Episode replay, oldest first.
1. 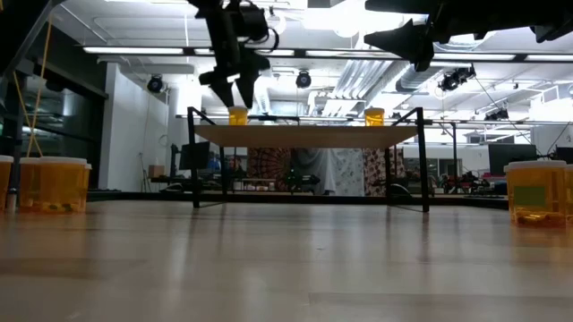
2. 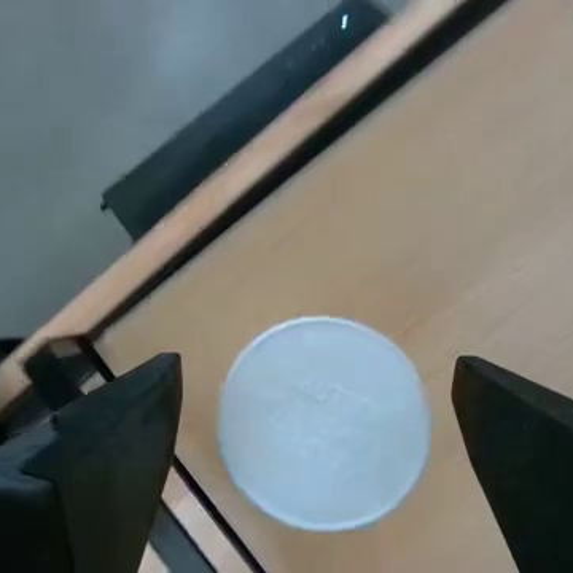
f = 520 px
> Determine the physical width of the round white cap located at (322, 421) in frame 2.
1.7 inches
